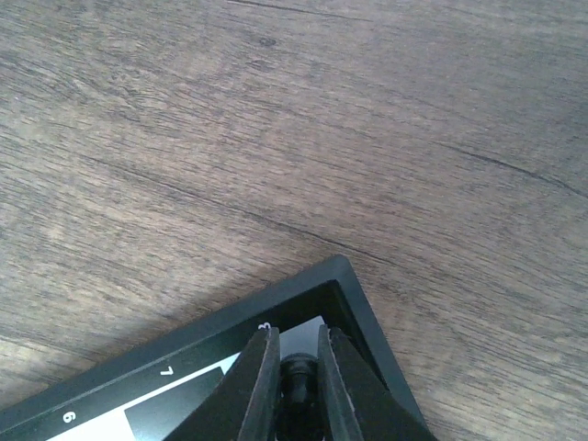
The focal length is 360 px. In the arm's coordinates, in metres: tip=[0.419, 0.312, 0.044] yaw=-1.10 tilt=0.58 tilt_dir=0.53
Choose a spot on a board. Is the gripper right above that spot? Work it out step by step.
Board: at (183, 342)
Going straight down, the gripper lands at: (298, 347)
Offset right in the picture ≈ -0.034 m
Offset up in the picture ≈ -0.001 m
Picture right, in the arm's axes = (cos(yaw), sin(yaw)) = (cos(-1.10), sin(-1.10)) = (0.454, -0.891)
Picture up, in the arm's axes = (-sin(yaw), cos(yaw)) = (0.891, 0.454)
Move = offset right * picture right + offset up * picture up = -0.034 * (0.454, -0.891) + (-0.001) * (0.891, 0.454) = (-0.016, 0.030) m
New position = tip + move = (0.419, 0.312) + (-0.016, 0.030) = (0.403, 0.342) m
Distance to move = sqrt((-0.016)^2 + 0.030^2) = 0.034 m
Lined up (within 0.02 m)? 0.034 >= 0.02, so no
